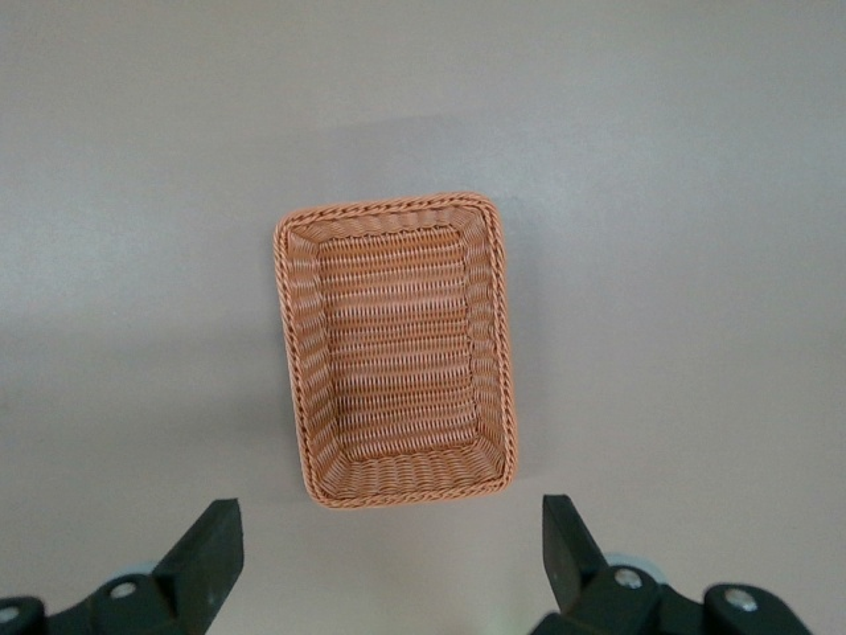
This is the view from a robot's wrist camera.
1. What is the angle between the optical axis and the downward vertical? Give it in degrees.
8°
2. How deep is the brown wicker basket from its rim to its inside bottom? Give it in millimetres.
58 mm
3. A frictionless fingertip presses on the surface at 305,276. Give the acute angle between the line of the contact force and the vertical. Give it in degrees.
65°
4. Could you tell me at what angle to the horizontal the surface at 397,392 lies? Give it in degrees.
1°
